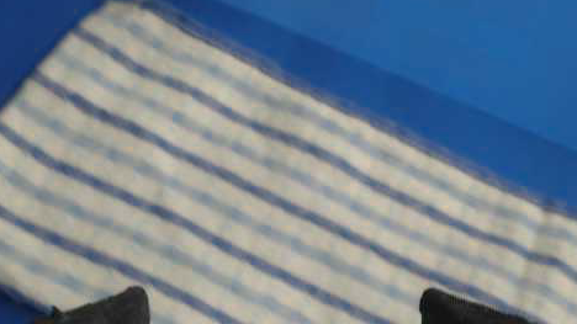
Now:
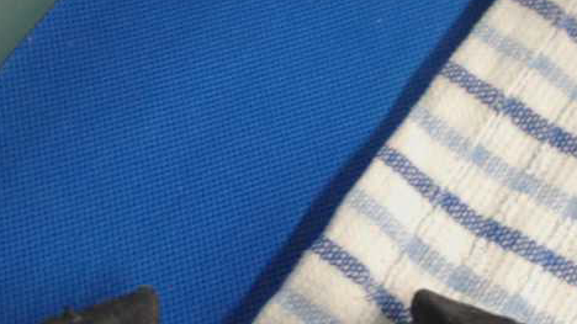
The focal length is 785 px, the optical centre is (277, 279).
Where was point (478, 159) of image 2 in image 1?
[55, 127]
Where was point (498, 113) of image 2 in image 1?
[67, 102]
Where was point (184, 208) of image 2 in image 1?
out of view
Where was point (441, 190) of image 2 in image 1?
[31, 145]
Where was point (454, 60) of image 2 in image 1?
[42, 72]
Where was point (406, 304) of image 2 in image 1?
[7, 207]
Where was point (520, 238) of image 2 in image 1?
[76, 169]
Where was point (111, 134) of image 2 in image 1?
out of view
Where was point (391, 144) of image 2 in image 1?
[0, 119]
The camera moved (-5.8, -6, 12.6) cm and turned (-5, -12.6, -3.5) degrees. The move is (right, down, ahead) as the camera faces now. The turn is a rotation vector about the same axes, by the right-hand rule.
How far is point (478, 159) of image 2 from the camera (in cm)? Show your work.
Same point in image 1: (55, 127)
Lens distortion: small
Without the rotation = (55, 127) rotated by (5, 12.6, 3.5) degrees = (242, 53)
Parallax in x = 242 − 478 = -236 px
Pixels from centre = 242 − 277 = -35 px
Depth = (focal length × move right − pixels from centre × move ahead) ÷ parallax = (785 × (-5.8) − (-35) × 12.6) ÷ (-236) = (-4553 − (-441)) ÷ (-236) = -4112 ÷ (-236) = 17.4 cm
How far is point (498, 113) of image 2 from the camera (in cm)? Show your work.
Same point in image 1: (67, 102)
Lens distortion: small
Without the rotation = (67, 102) rotated by (5, 12.6, 3.5) degrees = (255, 28)
Parallax in x = 255 − 498 = -243 px
Pixels from centre = 255 − 277 = -22 px
Depth = (focal length × move right − pixels from centre × move ahead) ÷ parallax = (785 × (-5.8) − (-22) × 12.6) ÷ (-243) = (-4553 − (-277.2)) ÷ (-243) = -4275.8 ÷ (-243) = 17.6 cm
